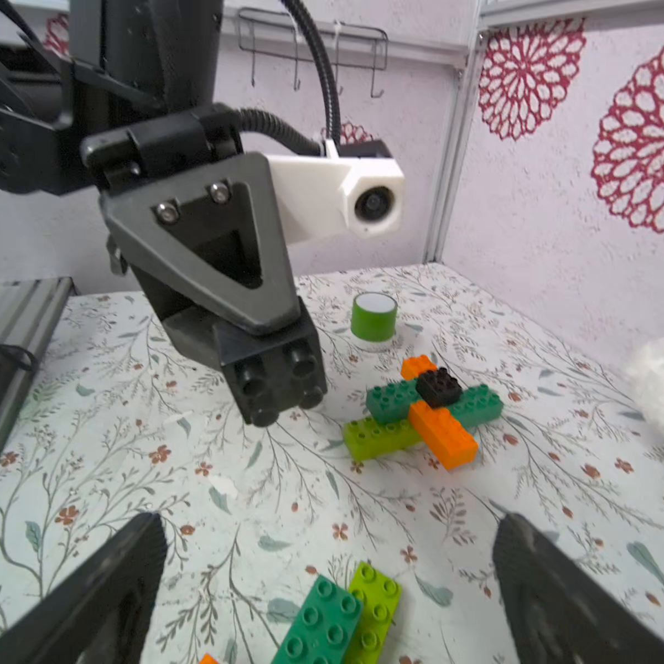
1. To separate the tape from the gripper, is it good advice to move the tape toward the camera image's right?
yes
2. If I drag the black block near [437, 385] straight away from the black brick near [275, 383], which way does it move in the image, right or left?
right
3. Which of the black brick near [275, 383] or the tape could a straight wire from the camera reach only using the longer length?
the tape
4. Measured horizontally, which side edge of the photo is a longer distance from the black block near [437, 385]: right or left?
left
5. If the two objects were slid sideways until they lined up along the camera's line of sight, which would be blocked from view, the black brick near [275, 383] or the tape?
the tape
